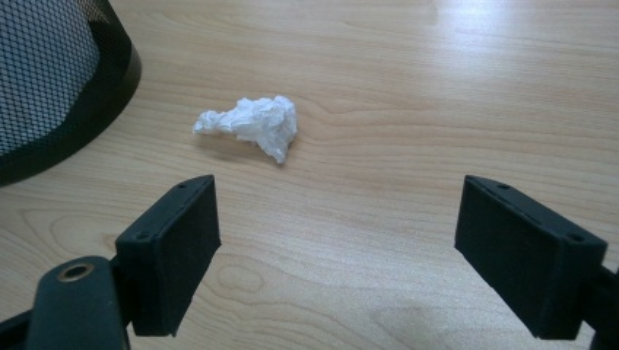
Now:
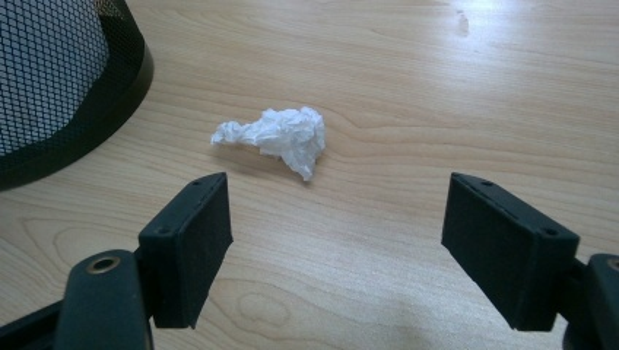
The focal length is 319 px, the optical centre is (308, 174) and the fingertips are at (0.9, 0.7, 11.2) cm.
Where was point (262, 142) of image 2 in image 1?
[236, 128]
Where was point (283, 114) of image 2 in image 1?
[257, 102]
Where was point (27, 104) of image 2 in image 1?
[21, 103]
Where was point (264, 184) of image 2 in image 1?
[242, 168]
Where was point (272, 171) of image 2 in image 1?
[249, 156]
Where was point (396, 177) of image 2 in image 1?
[364, 156]
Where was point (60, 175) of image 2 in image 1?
[55, 170]
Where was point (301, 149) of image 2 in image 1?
[272, 133]
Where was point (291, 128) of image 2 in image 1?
[262, 114]
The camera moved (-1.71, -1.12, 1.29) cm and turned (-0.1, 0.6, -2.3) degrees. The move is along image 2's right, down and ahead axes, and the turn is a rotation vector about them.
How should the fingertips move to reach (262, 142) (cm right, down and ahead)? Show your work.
In image 1: (236, 128)
Lens distortion: small
Without the rotation = (236, 128) rotated by (0.1, -0.6, 2.3) degrees = (234, 124)
Shift in x = 234 - 262 = -28 px
Pixels from centre = 234 - 308 = -74 px
Depth = (focal length · move right - pixels from centre · move ahead) / shift = (319 · (-1.71) - (-74) · 1.29) / (-28) = (-545.49 - (-95.46)) / (-28) = -450.03 / (-28) = 16.1 cm
Right of the camera = (x - centre x) · depth / focal length = (262 - 308) · 16.1 / 319 = -2.3 cm
Down from the camera = (y - centre y) · depth / focal length = (142 - 174) · 16.1 / 319 = -1.6 cm
Offset = (right, down, depth) - fingertips = (-2.3, -1.6, 16.1) - (0.9, 0.7, 11.2) = (-3.2, -2.3, 4.9) cm
Between the fingers? no
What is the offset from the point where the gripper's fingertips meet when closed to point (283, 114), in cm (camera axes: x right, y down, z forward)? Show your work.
In image 1: (257, 102)
Lens distortion: small
Without the rotation = (257, 102) rotated by (0.1, -0.6, 2.3) degrees = (256, 99)
Shift in x = 256 - 283 = -27 px
Pixels from centre = 256 - 308 = -52 px
Depth = (focal length · move right - pixels from centre · move ahead) / shift = (319 · (-1.71) - (-52) · 1.29) / (-27) = (-545.49 - (-67.08)) / (-27) = -478.41 / (-27) = 17.7 cm
Right of the camera = (x - centre x) · depth / focal length = (283 - 308) · 17.7 / 319 = -1.4 cm
Down from the camera = (y - centre y) · depth / focal length = (114 - 174) · 17.7 / 319 = -3.3 cm
Offset = (right, down, depth) - fingertips = (-1.4, -3.3, 17.7) - (0.9, 0.7, 11.2) = (-2.3, -4.0, 6.5) cm
Between the fingers? no
